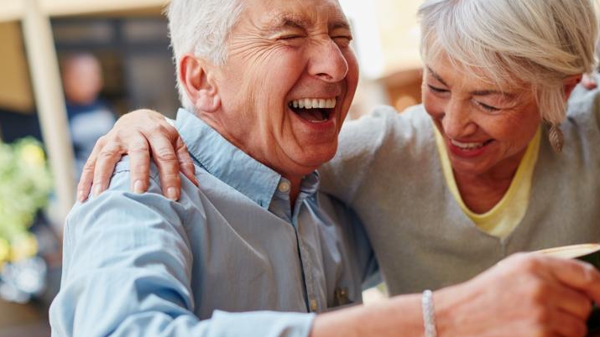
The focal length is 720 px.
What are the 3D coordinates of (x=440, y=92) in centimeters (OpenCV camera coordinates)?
(33, -18, 172)

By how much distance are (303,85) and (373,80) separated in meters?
5.47

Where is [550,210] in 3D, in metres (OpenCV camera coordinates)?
(0.63, 0.11, 1.84)

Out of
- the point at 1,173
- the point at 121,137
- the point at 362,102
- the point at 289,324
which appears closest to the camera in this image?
the point at 289,324

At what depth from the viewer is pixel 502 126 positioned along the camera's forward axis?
168 cm

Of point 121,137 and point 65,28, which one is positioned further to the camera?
point 65,28

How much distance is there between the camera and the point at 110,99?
298 inches

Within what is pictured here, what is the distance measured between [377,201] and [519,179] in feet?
1.20

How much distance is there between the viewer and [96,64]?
7.48m

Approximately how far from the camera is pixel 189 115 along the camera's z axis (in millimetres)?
1564

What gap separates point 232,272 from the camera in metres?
1.32

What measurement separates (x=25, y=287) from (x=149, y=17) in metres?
3.13

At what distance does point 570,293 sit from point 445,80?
815mm

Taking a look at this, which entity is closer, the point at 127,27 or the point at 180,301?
the point at 180,301

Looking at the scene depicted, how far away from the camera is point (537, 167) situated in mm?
1878

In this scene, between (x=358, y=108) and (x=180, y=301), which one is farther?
(x=358, y=108)

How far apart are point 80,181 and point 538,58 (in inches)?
39.7

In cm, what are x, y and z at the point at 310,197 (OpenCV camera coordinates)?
(3, 7, 175)

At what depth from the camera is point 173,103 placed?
26.2ft

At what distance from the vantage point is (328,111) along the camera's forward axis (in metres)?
1.61

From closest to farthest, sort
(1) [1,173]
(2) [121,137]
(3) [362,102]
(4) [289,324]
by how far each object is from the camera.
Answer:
(4) [289,324] < (2) [121,137] < (1) [1,173] < (3) [362,102]

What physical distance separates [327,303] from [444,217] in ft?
1.30

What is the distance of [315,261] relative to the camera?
1591 millimetres
